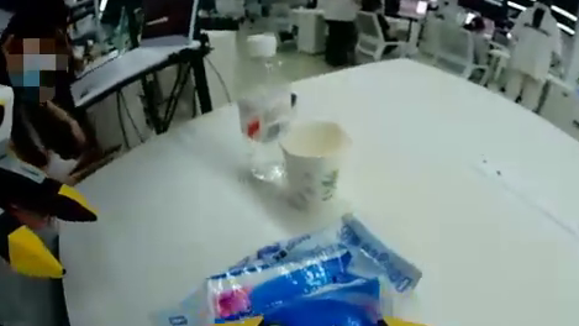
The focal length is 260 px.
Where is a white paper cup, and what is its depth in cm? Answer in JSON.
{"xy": [312, 145], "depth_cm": 26.2}
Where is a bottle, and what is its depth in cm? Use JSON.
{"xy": [267, 108], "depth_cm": 26.3}
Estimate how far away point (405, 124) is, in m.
0.469
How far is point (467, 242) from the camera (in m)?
0.264
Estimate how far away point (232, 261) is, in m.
0.247
